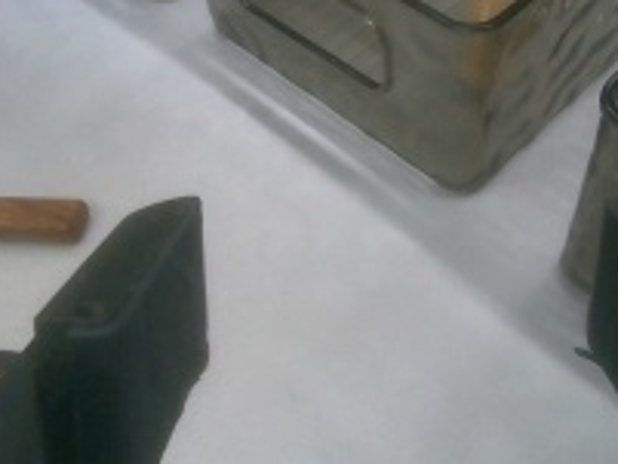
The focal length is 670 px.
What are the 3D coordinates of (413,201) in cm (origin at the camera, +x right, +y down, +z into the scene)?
(3.8, -1.1, 23.7)

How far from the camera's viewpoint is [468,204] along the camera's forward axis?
23.3cm

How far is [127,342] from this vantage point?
7.0 cm

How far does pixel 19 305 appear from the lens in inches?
9.31

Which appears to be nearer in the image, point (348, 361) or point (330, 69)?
point (348, 361)

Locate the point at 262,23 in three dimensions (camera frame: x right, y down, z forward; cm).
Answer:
(-1.8, -8.1, 25.7)

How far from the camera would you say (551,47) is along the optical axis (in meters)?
0.206

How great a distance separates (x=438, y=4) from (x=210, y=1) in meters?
0.100

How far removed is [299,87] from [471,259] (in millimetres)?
104

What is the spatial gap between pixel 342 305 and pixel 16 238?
4.97 inches

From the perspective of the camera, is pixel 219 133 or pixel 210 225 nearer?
pixel 210 225

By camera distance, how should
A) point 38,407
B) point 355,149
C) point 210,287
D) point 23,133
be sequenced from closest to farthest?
point 38,407, point 210,287, point 355,149, point 23,133

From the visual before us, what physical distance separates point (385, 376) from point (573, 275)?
67 millimetres

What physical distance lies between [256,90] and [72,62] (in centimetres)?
9.1

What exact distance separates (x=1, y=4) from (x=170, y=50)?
0.346 ft

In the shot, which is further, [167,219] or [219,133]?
[219,133]

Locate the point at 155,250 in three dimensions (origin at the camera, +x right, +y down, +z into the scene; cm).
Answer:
(-1.9, 0.2, 8.4)

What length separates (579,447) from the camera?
0.607 feet

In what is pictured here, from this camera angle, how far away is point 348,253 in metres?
0.229

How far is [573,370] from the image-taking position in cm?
19.7

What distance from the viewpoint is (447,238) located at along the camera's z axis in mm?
227

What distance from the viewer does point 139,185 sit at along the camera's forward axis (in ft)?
0.847

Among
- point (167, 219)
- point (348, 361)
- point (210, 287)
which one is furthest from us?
point (210, 287)
